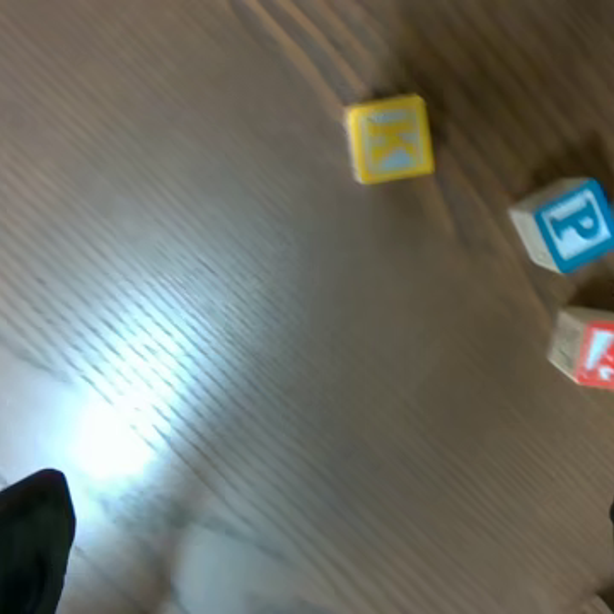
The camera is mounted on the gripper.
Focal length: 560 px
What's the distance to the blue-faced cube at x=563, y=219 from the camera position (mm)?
Maybe 229 millimetres.
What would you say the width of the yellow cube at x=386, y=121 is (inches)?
1.3 inches, roughly.
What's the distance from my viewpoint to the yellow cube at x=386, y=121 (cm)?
The yellow cube at x=386, y=121 sits about 21.9 centimetres away.
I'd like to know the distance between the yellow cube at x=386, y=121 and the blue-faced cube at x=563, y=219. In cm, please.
~8.4 centimetres
